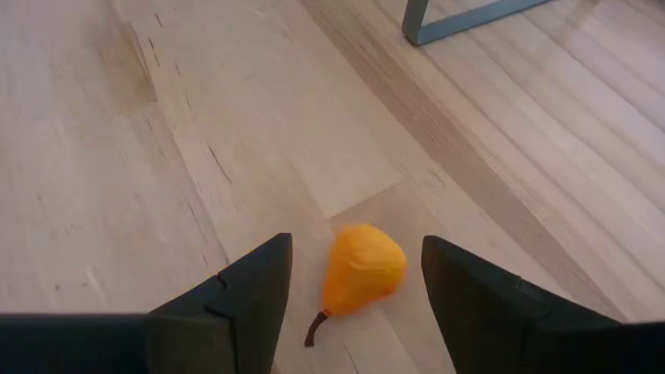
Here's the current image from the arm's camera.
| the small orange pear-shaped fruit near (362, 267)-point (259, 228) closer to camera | small orange pear-shaped fruit near (362, 267) |
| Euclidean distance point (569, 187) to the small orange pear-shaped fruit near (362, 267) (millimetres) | 133 |
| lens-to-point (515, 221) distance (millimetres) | 167 |
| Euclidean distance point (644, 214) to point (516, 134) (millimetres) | 74 |
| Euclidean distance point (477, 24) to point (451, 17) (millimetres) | 19 |
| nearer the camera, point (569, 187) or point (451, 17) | point (569, 187) |
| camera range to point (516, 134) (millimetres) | 195 |
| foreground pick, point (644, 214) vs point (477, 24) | point (644, 214) |
